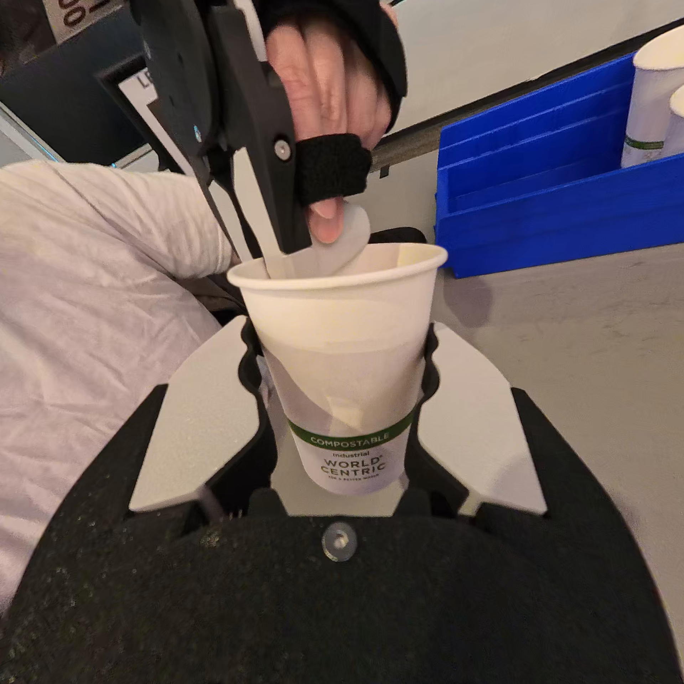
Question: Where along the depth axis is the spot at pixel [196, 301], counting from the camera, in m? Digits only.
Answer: 0.376

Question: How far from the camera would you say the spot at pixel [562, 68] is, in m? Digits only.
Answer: 1.967

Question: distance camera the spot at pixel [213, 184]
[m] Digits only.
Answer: 0.145

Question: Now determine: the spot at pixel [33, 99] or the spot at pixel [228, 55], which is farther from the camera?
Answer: spot at pixel [33, 99]

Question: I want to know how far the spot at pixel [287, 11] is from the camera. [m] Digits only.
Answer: 0.101

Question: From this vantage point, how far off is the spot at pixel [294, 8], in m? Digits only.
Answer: 0.101

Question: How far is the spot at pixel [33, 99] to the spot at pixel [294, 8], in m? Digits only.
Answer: 2.811

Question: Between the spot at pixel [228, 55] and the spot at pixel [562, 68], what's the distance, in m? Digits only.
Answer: 3.018

